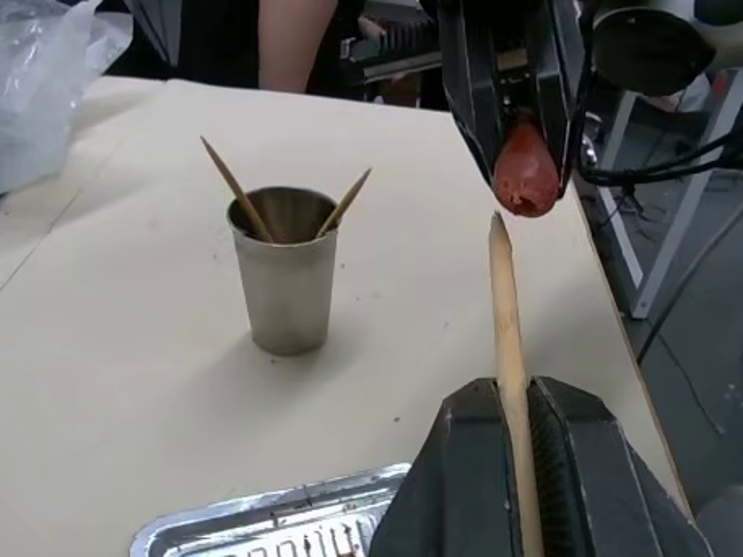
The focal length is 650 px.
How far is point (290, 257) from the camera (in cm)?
34.2
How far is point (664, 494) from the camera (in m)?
0.07
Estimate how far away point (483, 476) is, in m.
0.07
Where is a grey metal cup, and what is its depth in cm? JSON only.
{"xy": [283, 284], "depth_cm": 35.4}
